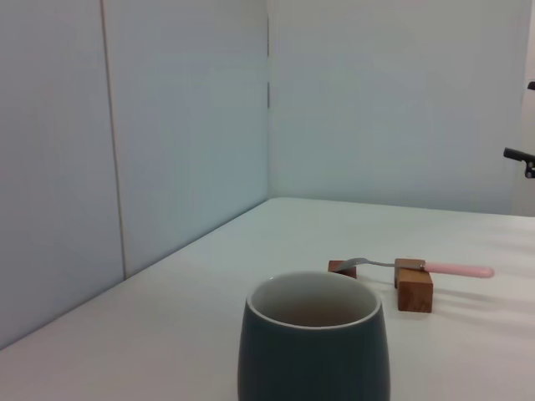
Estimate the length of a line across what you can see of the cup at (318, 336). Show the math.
True size ≈ 8.0 cm
Endpoints: (241, 336), (386, 336)
Apparent size = 386 - 241 = 145 px
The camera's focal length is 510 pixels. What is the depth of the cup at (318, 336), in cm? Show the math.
Distance from the camera = focal length · true size / apparent size = 510 · 8.0 / 145 = 28.1 cm
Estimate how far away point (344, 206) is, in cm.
82.9
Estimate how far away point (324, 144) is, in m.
0.848
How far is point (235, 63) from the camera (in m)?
0.732
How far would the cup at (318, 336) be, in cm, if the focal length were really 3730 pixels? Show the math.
Distance from the camera = focal length · true size / apparent size = 3730 · 8.0 / 145 = 205.8 cm
